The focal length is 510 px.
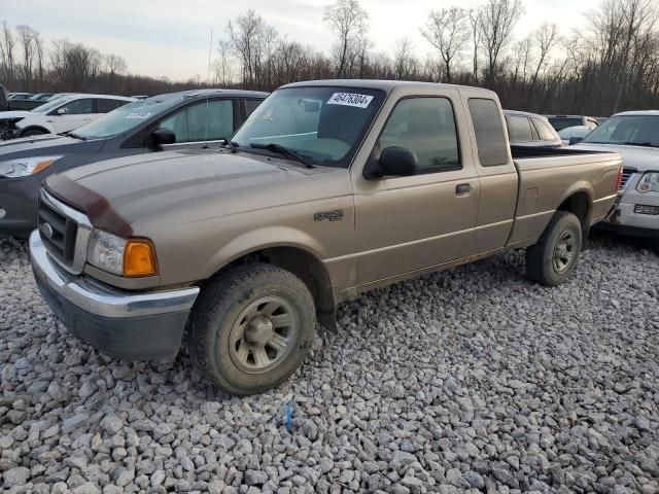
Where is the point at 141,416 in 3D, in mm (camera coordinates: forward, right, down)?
(2947, -1081, 974)

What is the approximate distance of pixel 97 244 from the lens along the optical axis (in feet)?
9.00

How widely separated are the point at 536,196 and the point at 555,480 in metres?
2.87

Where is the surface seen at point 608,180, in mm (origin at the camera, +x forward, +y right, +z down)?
(5738, 3119, -744)

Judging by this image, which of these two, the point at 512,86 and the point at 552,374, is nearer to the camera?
the point at 552,374

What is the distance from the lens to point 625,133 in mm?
8023

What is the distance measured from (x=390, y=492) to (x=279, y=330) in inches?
47.0

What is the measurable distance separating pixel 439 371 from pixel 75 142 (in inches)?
182

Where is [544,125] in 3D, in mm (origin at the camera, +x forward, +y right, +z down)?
(9719, 4072, -2314)

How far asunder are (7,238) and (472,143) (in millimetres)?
5186

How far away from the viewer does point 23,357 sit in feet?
11.4

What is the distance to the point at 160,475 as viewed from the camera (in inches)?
99.9

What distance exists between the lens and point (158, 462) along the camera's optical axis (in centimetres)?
262

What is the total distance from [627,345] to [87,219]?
13.6 feet

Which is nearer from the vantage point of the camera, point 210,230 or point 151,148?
point 210,230

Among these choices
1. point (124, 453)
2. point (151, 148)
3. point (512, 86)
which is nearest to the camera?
point (124, 453)

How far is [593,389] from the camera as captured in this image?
352 centimetres

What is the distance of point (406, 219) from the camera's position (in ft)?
12.2

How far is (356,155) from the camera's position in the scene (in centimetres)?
346

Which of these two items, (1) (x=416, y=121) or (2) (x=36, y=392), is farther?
(1) (x=416, y=121)

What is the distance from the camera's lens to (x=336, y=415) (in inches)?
122

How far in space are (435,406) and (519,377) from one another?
2.59 feet

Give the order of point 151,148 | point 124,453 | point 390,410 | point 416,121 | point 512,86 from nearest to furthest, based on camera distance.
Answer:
point 124,453
point 390,410
point 416,121
point 151,148
point 512,86
